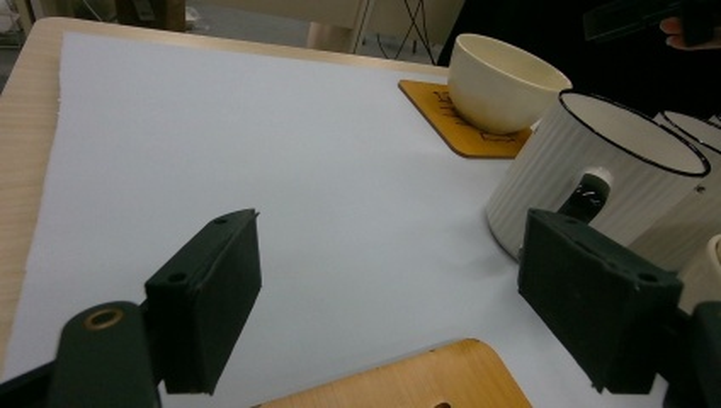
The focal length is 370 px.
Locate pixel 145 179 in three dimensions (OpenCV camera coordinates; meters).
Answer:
(-0.122, -0.014, 0.210)

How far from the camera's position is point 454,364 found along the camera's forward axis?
168mm

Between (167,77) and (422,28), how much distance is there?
1739mm

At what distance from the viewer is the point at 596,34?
12.68 inches

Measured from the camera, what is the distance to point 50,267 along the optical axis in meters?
0.159

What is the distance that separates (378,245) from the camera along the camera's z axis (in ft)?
0.730

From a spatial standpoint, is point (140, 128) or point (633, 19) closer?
point (140, 128)

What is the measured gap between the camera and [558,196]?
209 mm

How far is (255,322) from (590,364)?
133mm

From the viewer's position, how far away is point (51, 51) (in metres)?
0.309

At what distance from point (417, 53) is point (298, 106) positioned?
7.332 feet

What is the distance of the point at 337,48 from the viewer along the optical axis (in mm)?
1831

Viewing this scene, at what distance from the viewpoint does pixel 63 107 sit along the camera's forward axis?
0.772ft

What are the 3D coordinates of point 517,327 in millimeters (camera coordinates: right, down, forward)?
(89, 69, 206)

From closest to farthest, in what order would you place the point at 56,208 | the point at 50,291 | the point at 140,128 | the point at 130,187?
the point at 50,291
the point at 56,208
the point at 130,187
the point at 140,128

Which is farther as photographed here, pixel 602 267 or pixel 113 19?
pixel 113 19

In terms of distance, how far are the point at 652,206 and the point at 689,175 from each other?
0.070 feet

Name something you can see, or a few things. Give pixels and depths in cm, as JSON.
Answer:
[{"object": "white ribbed mug", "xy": [613, 170], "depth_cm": 18.6}]
